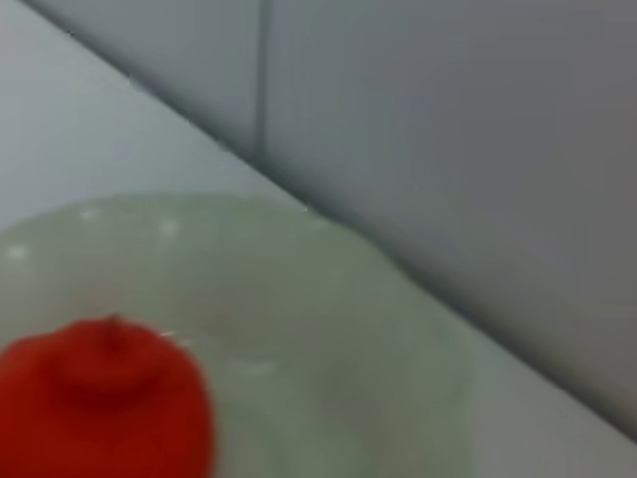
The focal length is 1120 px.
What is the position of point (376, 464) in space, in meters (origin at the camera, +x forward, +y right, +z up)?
(0.442, 0.023, -0.088)

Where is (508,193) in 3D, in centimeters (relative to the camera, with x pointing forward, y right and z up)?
(46.3, 7.9, 1.9)

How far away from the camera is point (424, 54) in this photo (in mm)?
463

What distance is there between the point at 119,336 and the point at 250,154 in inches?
8.56

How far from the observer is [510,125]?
444mm

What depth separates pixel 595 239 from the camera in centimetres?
43.8

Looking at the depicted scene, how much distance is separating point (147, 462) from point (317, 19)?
215 mm

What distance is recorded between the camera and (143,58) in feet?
2.075

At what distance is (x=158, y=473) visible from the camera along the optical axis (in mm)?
396

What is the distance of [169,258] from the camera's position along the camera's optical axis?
0.475 meters

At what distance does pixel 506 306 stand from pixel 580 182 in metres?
0.086

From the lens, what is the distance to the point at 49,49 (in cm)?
65.9

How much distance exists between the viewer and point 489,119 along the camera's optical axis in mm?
451

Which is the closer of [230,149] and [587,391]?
[587,391]

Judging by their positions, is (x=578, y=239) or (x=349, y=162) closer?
(x=578, y=239)

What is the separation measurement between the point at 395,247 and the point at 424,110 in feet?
0.274

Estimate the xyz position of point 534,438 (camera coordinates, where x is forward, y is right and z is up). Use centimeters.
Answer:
(46.7, 9.0, -8.3)

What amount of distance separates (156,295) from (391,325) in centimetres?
10.0

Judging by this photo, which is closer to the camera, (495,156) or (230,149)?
(495,156)

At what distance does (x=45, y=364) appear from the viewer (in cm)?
39.7

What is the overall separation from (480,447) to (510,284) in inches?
2.85
